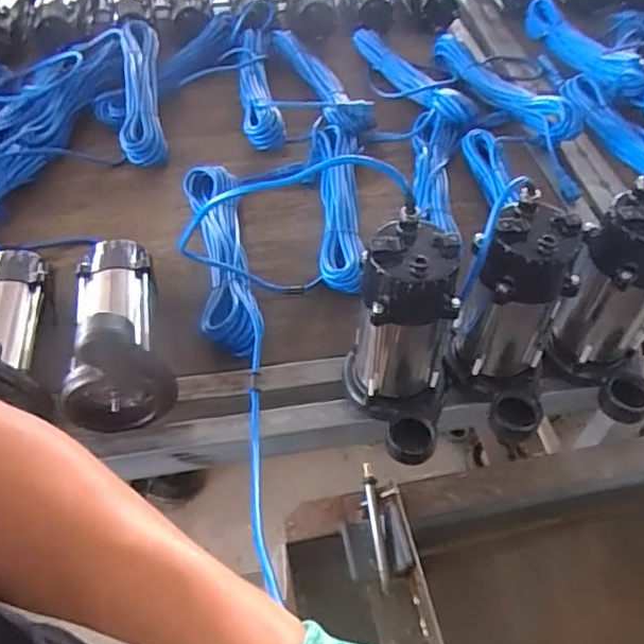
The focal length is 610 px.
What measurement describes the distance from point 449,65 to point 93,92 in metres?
0.64

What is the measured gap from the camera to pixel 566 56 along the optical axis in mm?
1165

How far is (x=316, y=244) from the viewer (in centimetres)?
91.4

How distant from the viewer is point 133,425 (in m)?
0.69

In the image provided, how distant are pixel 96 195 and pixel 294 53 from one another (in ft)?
1.50

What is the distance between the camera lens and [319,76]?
1103 millimetres

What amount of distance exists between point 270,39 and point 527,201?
0.76 metres

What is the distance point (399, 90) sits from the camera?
3.507 ft

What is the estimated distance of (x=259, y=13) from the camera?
1.13 m

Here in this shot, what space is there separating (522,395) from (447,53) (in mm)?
698

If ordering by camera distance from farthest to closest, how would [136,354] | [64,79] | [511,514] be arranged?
[64,79] → [511,514] → [136,354]

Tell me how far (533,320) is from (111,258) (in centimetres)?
51.8

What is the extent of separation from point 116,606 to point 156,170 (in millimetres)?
797

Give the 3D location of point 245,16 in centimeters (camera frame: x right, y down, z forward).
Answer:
(-14.2, -56.6, 113.1)

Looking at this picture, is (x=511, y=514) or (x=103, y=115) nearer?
(x=511, y=514)

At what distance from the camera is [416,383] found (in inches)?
27.36

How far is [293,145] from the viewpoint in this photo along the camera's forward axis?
1028mm

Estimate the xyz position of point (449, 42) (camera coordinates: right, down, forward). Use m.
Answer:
(0.234, -0.512, 1.118)

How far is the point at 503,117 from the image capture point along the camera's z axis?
3.358ft

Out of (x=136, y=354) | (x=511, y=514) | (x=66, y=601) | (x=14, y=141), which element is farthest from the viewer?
(x=14, y=141)

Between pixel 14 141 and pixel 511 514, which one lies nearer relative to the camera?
pixel 511 514

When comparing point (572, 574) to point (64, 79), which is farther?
point (64, 79)

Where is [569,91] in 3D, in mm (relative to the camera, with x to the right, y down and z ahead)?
(435, -405, 1071)
